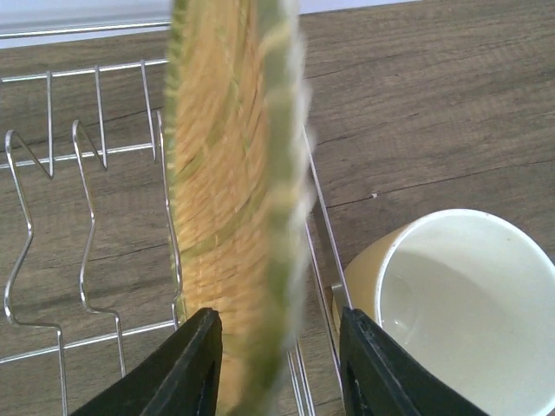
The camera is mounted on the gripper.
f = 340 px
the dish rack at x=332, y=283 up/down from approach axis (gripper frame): 2.7 inches down
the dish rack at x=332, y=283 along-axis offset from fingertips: 4.3 inches
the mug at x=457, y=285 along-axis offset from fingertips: 3.1 inches
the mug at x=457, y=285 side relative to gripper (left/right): Right
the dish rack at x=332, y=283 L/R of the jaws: Right
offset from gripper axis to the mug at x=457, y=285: 3.8 inches right; 1.8 inches down
